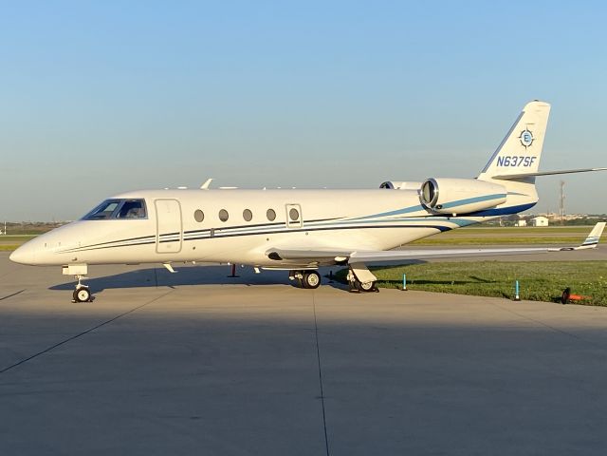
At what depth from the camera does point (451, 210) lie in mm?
22875

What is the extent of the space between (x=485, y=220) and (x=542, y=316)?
29.6 feet

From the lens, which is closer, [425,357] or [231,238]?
[425,357]

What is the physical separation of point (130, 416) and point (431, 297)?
1263cm

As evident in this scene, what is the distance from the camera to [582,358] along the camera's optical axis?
10.4 m

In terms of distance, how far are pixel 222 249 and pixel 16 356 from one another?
10.2m

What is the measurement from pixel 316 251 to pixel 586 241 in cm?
713

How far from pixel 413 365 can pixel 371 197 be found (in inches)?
528

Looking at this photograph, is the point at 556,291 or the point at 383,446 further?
the point at 556,291

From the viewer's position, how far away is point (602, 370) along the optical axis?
9555 mm

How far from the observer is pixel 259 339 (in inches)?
486

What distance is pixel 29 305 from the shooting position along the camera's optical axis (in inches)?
712

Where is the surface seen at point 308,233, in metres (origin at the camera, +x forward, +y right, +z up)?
(21.91, 0.16, -0.16)

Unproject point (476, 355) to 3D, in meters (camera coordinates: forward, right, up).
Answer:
(10.70, 2.58, -1.90)

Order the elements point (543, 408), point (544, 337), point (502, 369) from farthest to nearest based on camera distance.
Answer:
point (544, 337) > point (502, 369) > point (543, 408)

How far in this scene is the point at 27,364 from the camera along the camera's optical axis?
10.2m

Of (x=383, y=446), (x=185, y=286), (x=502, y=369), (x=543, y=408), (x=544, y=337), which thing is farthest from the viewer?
(x=185, y=286)

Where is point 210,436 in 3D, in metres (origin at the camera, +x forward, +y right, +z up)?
(6.71, -0.87, -1.95)

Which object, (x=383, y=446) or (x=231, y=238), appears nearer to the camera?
(x=383, y=446)

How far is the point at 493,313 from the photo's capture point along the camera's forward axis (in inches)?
617

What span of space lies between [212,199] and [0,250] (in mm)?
37305

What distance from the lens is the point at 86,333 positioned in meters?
13.1

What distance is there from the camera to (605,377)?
909cm
